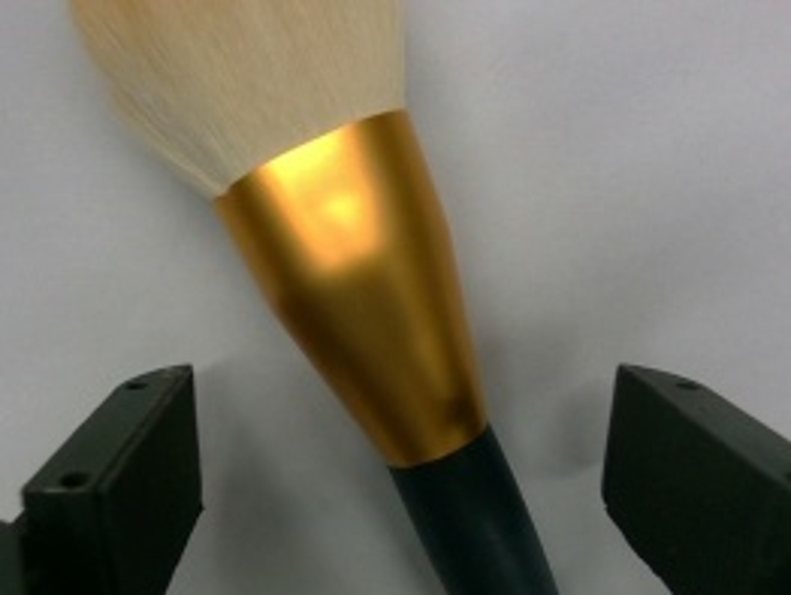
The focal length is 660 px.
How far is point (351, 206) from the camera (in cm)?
7.8
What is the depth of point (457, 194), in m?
0.110
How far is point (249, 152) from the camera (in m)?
0.079
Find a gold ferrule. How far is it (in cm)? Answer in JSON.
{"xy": [333, 212], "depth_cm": 7.7}
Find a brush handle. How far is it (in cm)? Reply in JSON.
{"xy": [460, 490], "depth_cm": 8.8}
